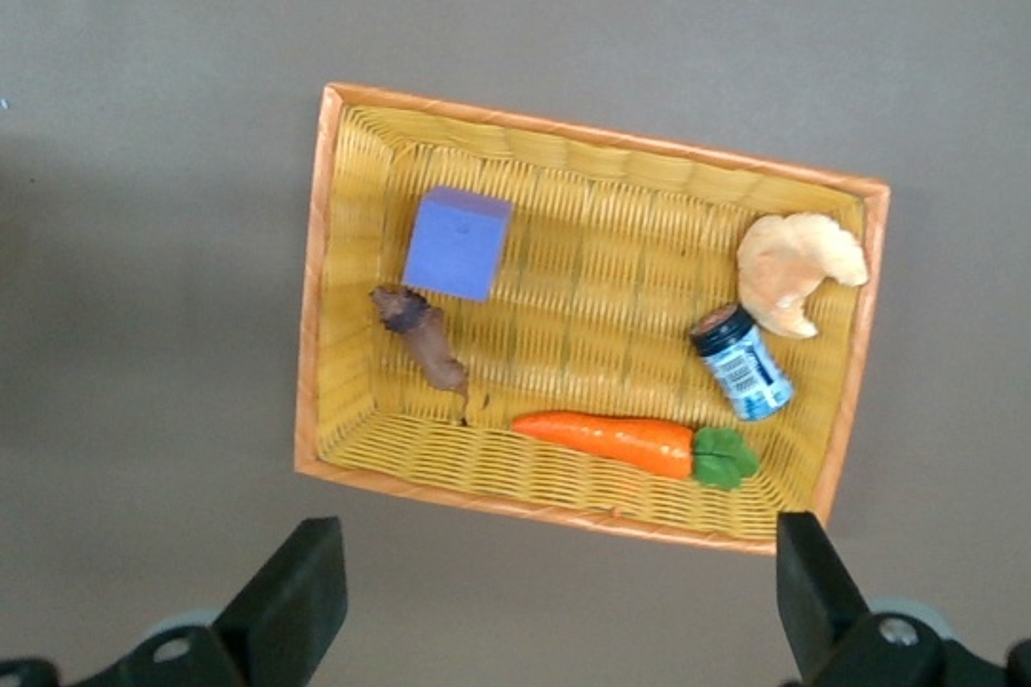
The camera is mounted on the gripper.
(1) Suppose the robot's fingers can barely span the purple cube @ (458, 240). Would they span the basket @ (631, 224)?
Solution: No
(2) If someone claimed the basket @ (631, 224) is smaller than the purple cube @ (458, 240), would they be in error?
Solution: Yes
